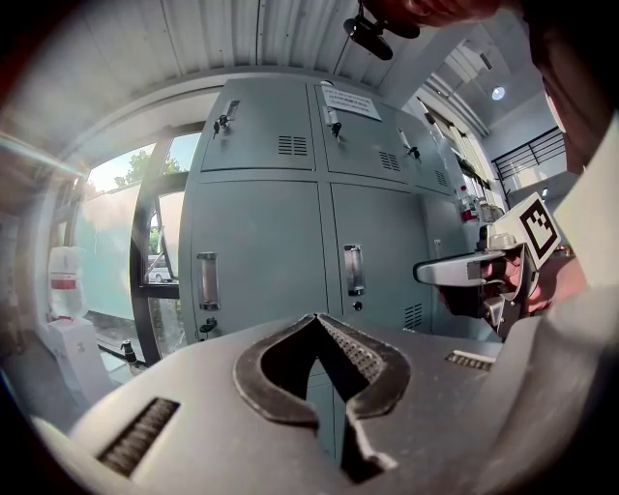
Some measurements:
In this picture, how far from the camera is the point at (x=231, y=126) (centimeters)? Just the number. 27.8
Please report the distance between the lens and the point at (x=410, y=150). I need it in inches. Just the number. 15.6
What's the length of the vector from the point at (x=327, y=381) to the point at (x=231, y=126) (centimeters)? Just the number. 64.3
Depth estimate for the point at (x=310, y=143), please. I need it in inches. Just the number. 12.6
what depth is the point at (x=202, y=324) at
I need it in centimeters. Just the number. 21.7
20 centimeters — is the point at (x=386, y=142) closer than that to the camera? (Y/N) N
